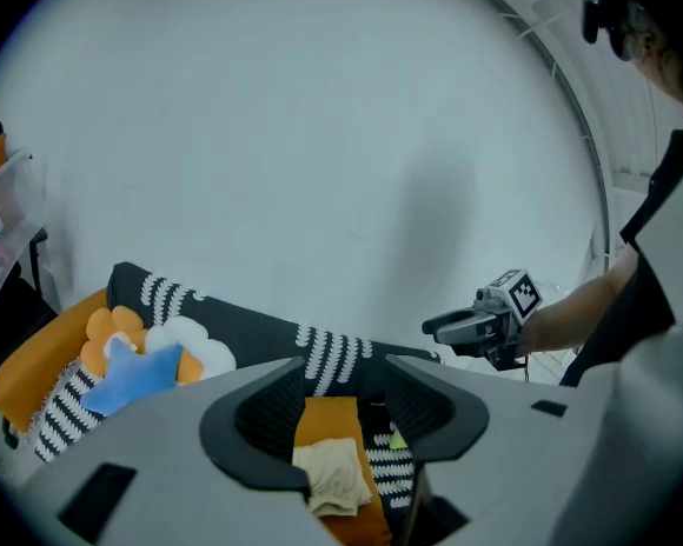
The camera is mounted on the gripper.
How far back from the lens is the spot at pixel (402, 138)?
464 millimetres.
Camera-to-spot at pixel (415, 198) range?
541 millimetres.
Which one is farther, camera-wise: the spot at pixel (251, 120) or the spot at pixel (462, 281)?
The spot at pixel (462, 281).
From the spot at pixel (280, 394), how far is the spot at pixel (251, 120)?
642 millimetres.
